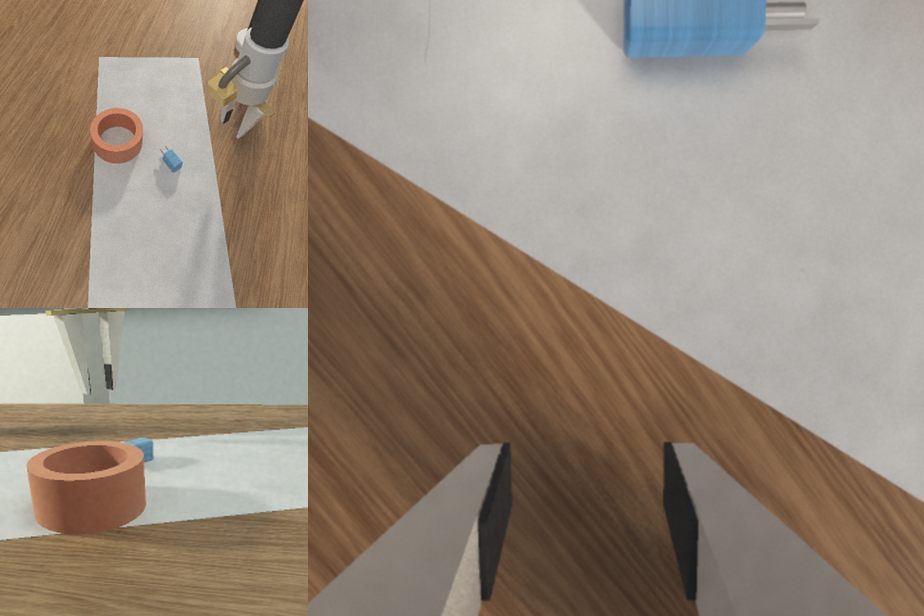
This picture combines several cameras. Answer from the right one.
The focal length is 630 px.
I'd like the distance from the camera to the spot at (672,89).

19.8 cm

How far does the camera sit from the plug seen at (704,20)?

17.1 cm

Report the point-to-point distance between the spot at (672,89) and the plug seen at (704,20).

3.0 cm

